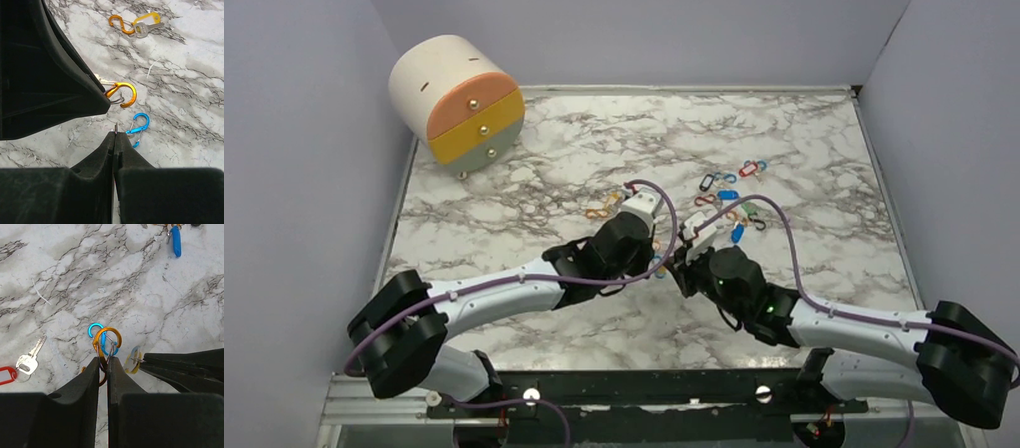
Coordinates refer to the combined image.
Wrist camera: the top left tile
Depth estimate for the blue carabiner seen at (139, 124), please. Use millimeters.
about 252 millimeters
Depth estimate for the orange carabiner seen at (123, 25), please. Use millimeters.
about 309 millimeters
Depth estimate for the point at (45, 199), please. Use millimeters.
about 31 millimeters
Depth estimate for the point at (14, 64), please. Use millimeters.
about 83 millimeters
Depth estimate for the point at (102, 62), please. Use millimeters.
about 294 millimeters
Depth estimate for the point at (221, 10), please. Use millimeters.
about 303 millimeters
